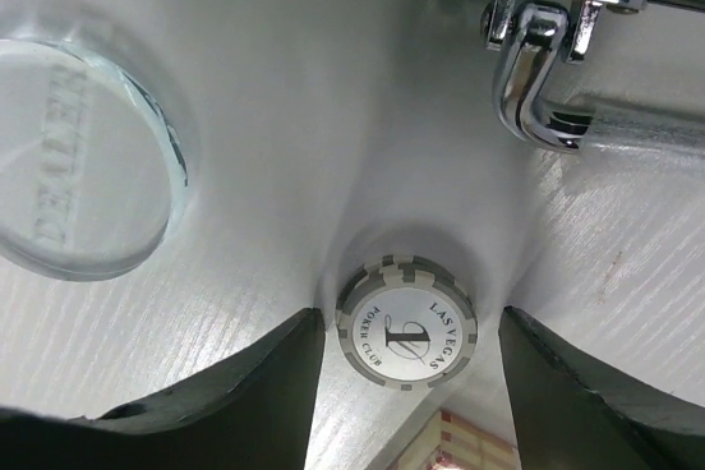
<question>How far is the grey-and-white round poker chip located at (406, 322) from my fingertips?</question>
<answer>The fingertips are 0.6 cm from the grey-and-white round poker chip located at (406, 322).</answer>
